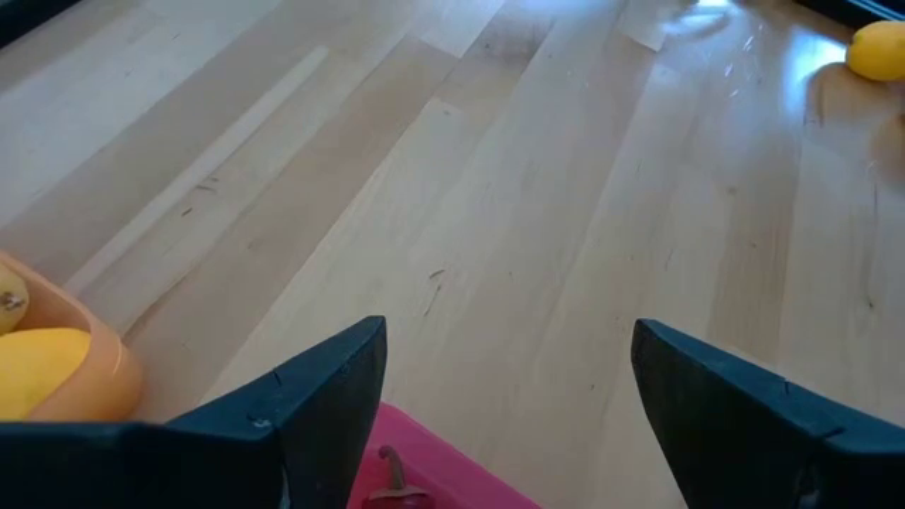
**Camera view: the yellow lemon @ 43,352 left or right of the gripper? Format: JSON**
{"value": "left"}

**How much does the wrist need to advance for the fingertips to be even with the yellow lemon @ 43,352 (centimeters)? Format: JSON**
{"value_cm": 4.9}

